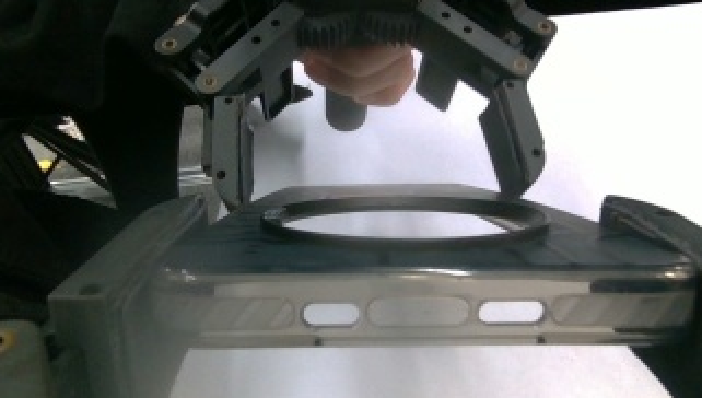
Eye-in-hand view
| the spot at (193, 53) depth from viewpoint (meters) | 0.165 |
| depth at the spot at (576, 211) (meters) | 0.283 |
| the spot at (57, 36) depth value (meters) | 0.346 |
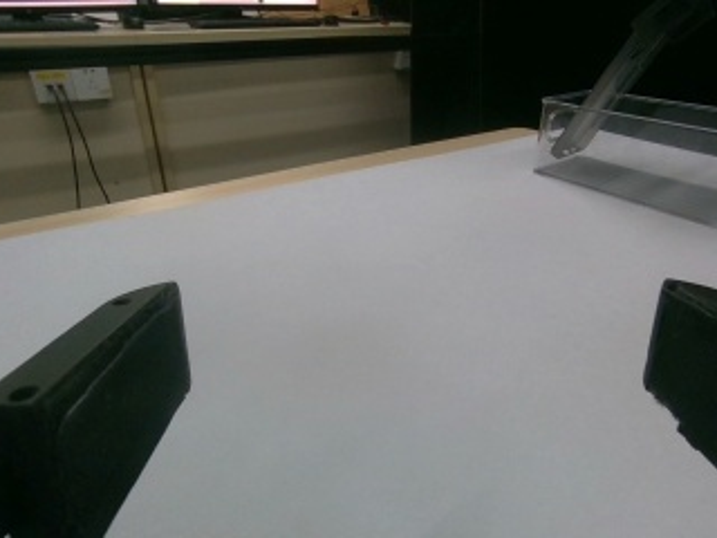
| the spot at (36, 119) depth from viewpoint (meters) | 1.239 |
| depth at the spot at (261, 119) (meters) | 1.618 |
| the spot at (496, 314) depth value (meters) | 0.278 |
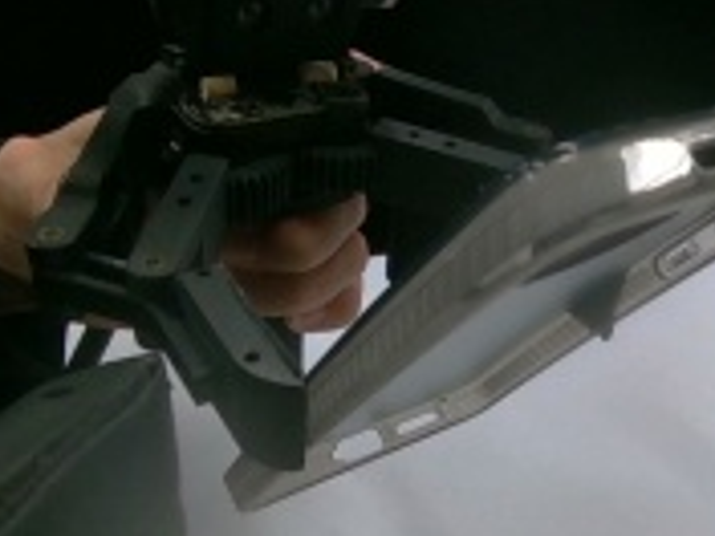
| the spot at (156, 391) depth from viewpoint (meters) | 0.083 |
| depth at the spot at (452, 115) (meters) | 0.247 |
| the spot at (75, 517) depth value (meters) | 0.069 |
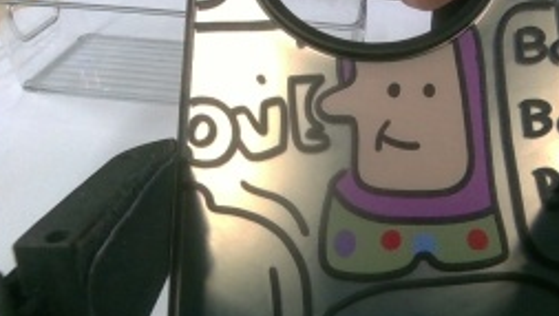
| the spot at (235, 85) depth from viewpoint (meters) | 0.090 |
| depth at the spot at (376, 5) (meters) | 0.479 |
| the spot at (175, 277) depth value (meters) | 0.086 |
